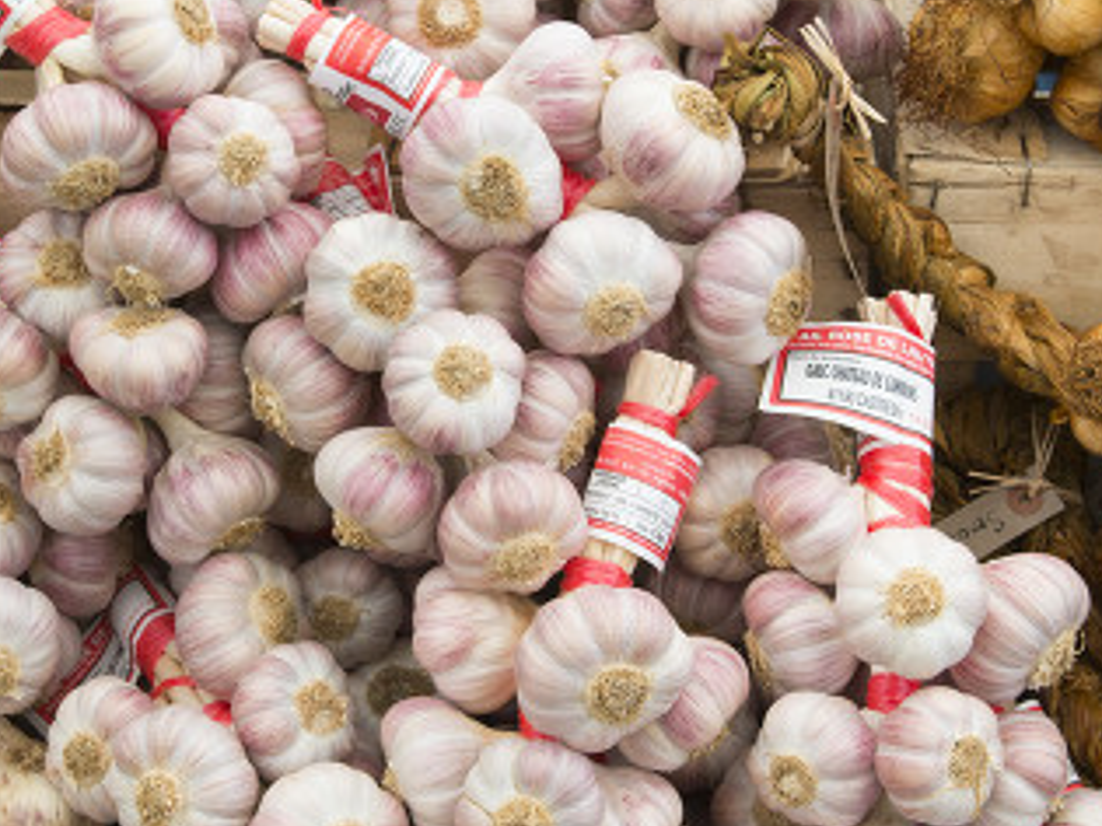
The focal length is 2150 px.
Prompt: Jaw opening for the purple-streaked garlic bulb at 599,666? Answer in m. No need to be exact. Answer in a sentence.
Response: The span of the purple-streaked garlic bulb at 599,666 from edge to edge is 0.04 m.

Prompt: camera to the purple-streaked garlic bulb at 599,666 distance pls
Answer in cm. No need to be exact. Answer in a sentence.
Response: The purple-streaked garlic bulb at 599,666 sits 54 cm from the camera.

